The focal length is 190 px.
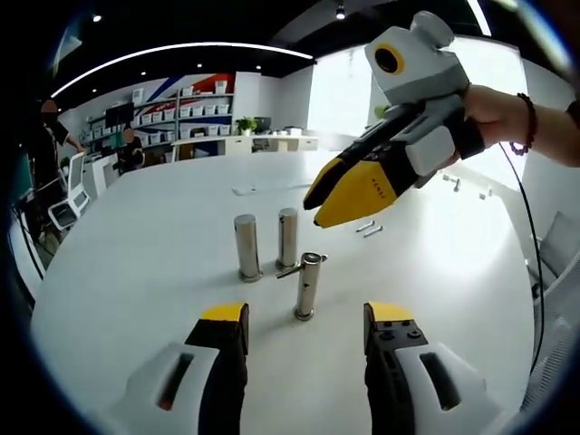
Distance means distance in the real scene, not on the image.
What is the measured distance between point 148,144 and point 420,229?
5.267 meters

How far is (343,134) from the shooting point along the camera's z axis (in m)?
3.304

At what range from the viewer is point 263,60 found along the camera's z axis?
3.660 metres

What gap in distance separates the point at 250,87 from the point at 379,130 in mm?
5645

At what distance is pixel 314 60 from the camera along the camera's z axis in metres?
3.337

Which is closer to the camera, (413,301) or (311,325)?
(311,325)

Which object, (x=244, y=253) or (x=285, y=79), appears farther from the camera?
(x=285, y=79)

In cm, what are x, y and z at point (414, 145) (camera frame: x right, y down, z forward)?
(6.2, -4.1, 8.6)

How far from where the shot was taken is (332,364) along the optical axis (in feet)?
0.363

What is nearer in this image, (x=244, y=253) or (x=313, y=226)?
(x=244, y=253)

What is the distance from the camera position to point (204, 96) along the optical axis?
361.6 cm

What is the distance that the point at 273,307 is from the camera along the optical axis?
0.156 meters

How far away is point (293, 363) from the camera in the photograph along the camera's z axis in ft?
0.361

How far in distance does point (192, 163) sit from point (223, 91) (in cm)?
465.6

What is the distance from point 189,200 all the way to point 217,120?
488.5 cm

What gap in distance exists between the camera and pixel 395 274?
0.673ft

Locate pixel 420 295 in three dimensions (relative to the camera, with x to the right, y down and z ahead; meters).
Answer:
(0.131, 0.083, 0.172)
